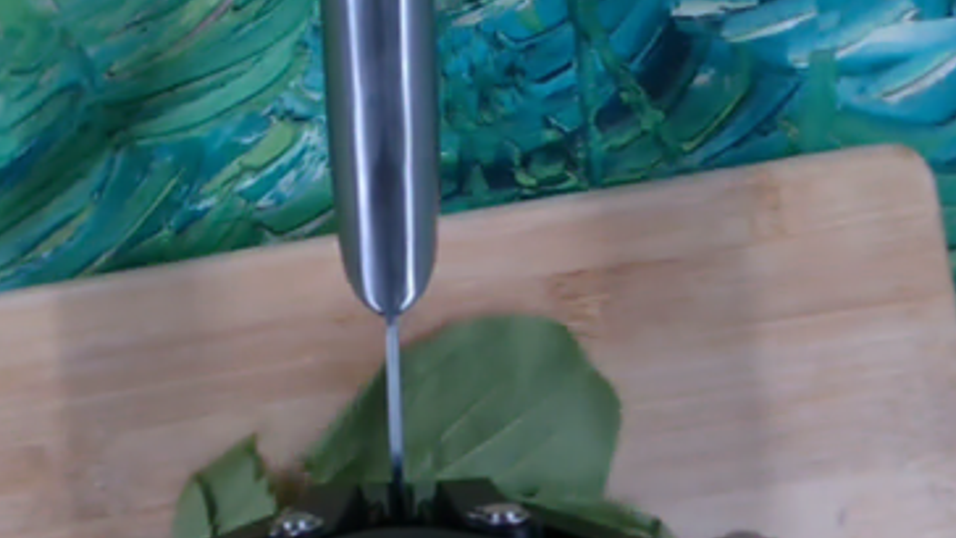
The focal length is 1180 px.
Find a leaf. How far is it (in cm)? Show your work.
Pixel: (227, 499)
Edge pixels: (178, 509), (265, 473)
Size in pixels = sqrt((265 - 178)^2 + (509 - 473)^2) = 94 px
Actual size: about 2.2 cm
Distance from the camera = focal length * actual size / size in pixels = 1180 * 2.2 / 94 = 27.6 cm
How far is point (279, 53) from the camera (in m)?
0.30
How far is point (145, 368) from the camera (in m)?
0.28
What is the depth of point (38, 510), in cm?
28.1
